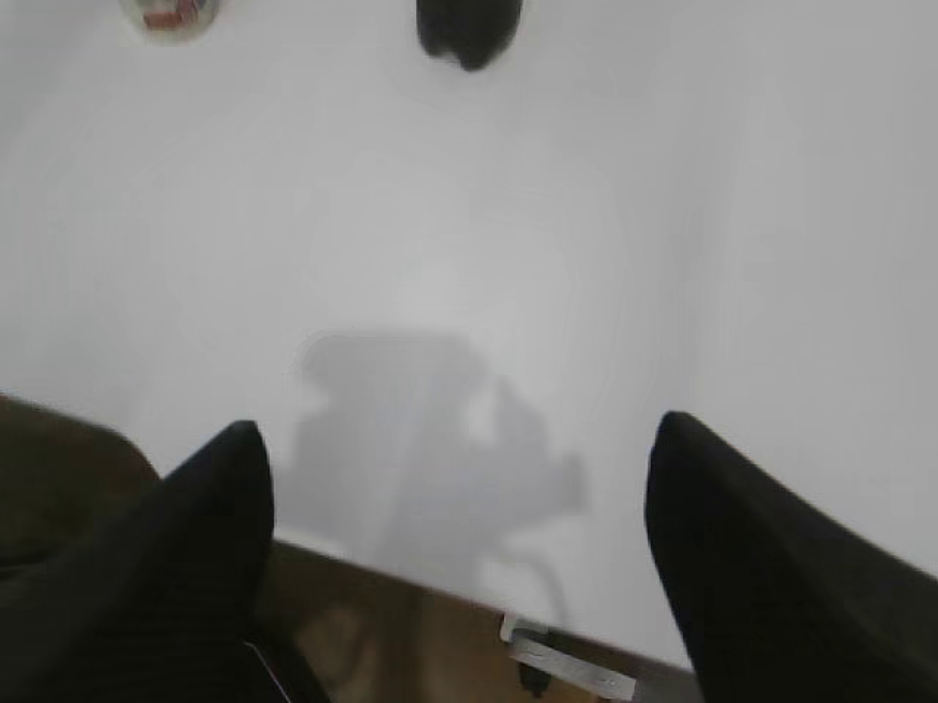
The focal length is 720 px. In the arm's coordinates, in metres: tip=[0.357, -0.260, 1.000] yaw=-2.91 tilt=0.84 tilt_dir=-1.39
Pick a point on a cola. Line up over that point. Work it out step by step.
Cola: at (469, 30)
Going straight down, the gripper lands at: (428, 577)
Gap right in the picture ≈ 0.021 m
Gap up in the picture ≈ 0.299 m
Picture right, in the arm's axes = (cos(yaw), sin(yaw)) = (cos(-2.91), sin(-2.91)) = (-0.973, -0.230)
Picture up, in the arm's axes = (-sin(yaw), cos(yaw)) = (0.230, -0.973)
Move = gap right × picture right + gap up × picture up = 0.021 × (-0.973, -0.230) + 0.299 × (0.230, -0.973) = (0.048, -0.296) m
Goal = tip + move = (0.357, -0.260) + (0.048, -0.296) = (0.405, -0.556) m
Length of the move = √(0.048² + (-0.296)²) = 0.300 m
Lined up already (within 0.02 m)? 0.300 ≥ 0.02, so no
